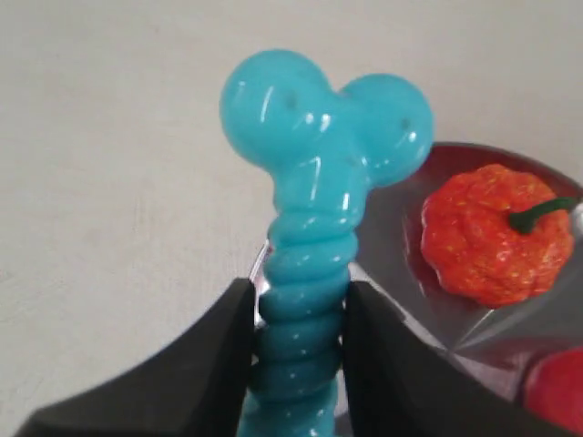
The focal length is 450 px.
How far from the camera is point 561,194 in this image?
11.38 inches

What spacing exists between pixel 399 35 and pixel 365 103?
0.250 m

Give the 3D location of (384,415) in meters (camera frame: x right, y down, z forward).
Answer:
(0.016, 0.035, 0.075)

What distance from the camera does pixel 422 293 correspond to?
0.287m

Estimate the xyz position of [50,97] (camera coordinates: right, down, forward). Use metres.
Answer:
(-0.179, -0.077, 0.338)

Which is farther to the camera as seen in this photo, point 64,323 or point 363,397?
point 64,323

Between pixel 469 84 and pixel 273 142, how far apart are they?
0.857 ft

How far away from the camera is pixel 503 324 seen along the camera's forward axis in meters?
0.279

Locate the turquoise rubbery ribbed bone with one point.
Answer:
[323, 137]

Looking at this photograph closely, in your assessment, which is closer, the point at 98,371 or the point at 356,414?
the point at 356,414

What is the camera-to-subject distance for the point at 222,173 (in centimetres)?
31.6

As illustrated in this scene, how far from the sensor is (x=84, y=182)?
32.0 cm

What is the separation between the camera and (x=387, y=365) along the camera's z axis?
7.7 cm

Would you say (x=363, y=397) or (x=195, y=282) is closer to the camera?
(x=363, y=397)

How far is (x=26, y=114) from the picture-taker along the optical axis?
0.335 m

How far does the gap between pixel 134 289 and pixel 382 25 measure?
0.853 ft

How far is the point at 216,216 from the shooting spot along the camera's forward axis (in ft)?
1.014

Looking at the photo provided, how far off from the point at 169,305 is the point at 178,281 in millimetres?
16
